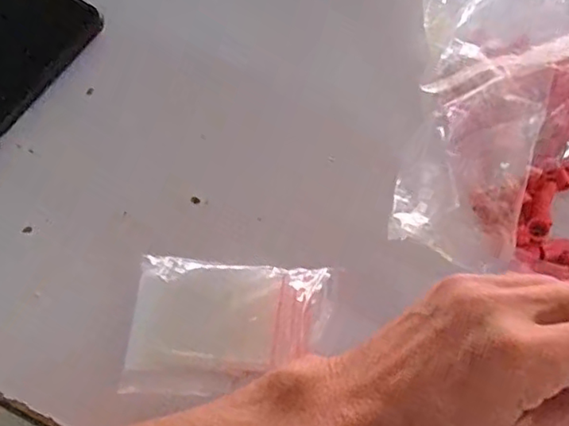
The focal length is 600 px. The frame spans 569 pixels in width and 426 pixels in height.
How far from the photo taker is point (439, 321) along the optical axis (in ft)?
0.800

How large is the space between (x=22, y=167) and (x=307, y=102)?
0.658ft

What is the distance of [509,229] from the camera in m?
0.341

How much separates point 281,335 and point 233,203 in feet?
0.392

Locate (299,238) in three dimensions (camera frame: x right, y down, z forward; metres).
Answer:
(0.011, 0.019, 0.433)

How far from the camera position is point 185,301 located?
322mm

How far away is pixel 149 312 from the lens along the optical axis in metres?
0.322

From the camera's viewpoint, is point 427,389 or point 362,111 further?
point 362,111

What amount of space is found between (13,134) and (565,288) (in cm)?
31.8

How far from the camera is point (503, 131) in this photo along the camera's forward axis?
359 millimetres

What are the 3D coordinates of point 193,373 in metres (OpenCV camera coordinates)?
(-0.047, 0.084, 0.313)

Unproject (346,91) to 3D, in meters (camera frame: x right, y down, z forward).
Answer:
(0.048, -0.093, 0.458)

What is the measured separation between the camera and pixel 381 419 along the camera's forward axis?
24.5 centimetres

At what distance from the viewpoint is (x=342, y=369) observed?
0.271 metres

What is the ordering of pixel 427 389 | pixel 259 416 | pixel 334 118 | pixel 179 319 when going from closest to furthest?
pixel 427 389 < pixel 259 416 < pixel 179 319 < pixel 334 118

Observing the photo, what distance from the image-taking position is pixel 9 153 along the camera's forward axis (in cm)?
36.7

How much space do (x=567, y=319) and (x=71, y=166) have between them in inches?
11.47

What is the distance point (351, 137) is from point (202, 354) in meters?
0.217

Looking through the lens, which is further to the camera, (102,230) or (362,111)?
(362,111)

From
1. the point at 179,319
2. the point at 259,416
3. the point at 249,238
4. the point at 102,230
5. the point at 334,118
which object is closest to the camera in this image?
the point at 259,416

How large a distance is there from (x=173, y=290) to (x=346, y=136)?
0.653 feet

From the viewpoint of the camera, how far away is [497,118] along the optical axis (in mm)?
359

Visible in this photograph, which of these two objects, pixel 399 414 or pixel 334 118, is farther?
pixel 334 118
